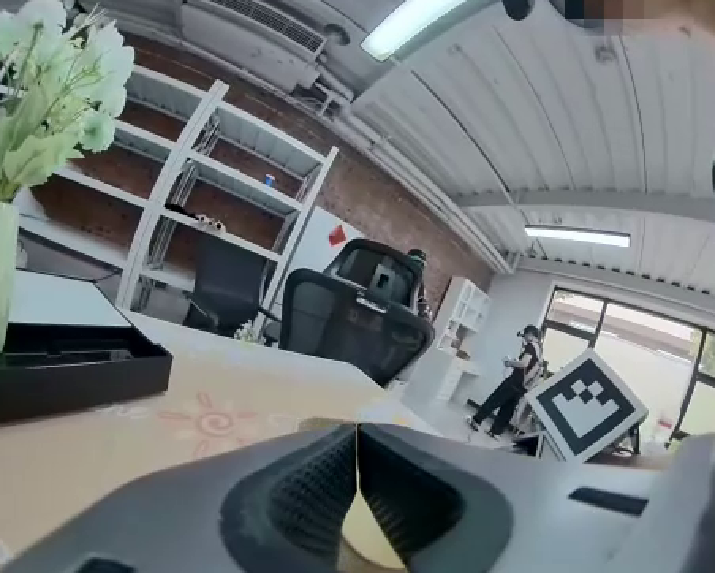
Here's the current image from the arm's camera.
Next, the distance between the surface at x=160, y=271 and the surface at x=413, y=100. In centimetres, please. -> 256.7 centimetres.
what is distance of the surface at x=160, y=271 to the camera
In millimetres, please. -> 1366 millimetres.
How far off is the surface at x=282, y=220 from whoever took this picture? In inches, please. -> 88.5 inches.
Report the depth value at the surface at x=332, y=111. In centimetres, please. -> 212.7 centimetres.
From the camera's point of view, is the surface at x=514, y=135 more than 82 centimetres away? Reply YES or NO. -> YES.
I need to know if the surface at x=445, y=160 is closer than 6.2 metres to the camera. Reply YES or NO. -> YES.
